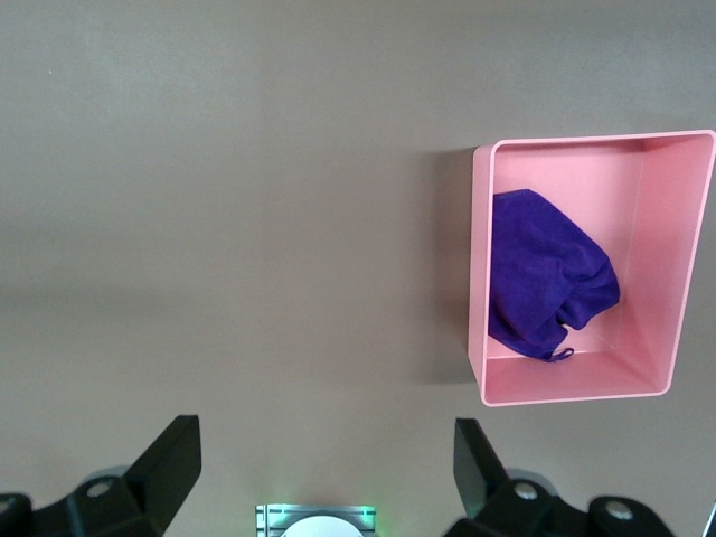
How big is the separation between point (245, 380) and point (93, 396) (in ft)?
0.748

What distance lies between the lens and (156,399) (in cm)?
64.0

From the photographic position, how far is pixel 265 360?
24.63 inches

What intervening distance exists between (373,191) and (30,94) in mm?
426

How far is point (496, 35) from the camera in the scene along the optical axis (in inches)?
20.03

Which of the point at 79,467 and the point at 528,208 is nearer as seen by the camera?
the point at 528,208

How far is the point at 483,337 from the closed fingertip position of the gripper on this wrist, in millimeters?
394

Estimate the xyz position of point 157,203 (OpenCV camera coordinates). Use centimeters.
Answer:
(-26.1, -8.6, 55.3)

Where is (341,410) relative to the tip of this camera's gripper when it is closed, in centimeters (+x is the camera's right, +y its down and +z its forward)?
(-1.8, 15.2, 49.1)

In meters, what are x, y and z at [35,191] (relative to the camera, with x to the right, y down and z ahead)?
(-0.414, -0.100, 0.545)

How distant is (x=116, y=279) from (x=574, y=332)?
25.57 inches

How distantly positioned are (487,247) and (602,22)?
30.5 cm

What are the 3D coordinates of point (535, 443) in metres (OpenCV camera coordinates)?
(0.278, 0.277, 0.686)

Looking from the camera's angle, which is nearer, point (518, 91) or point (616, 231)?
point (518, 91)

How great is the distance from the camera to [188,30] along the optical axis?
1.627ft

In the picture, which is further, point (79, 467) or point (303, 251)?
point (79, 467)

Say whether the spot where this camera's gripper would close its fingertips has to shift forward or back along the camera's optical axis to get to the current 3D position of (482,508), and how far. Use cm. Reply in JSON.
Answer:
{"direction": "back", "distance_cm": 6.2}

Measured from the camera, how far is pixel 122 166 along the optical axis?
1.766ft

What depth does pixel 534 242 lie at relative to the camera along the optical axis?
571 millimetres

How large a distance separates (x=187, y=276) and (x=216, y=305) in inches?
2.17

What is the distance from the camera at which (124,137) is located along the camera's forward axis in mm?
528

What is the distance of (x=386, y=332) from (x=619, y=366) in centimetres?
33.0

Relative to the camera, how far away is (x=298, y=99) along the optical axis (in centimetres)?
52.1

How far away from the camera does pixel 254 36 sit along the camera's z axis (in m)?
0.500

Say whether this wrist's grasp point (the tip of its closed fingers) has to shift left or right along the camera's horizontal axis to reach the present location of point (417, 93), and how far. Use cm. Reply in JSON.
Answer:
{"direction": "right", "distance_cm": 8.0}
